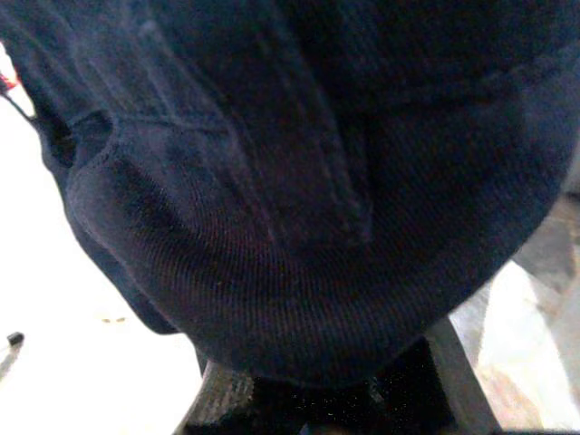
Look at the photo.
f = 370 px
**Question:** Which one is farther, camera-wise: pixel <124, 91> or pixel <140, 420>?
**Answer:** Pixel <140, 420>.

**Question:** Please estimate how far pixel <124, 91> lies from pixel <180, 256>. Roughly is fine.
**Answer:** 3 centimeters.

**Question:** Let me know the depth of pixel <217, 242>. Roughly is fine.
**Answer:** 6 centimeters.

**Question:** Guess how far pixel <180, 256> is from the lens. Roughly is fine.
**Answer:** 6 centimeters.

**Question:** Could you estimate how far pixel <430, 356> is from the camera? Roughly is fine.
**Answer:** 6 centimeters.

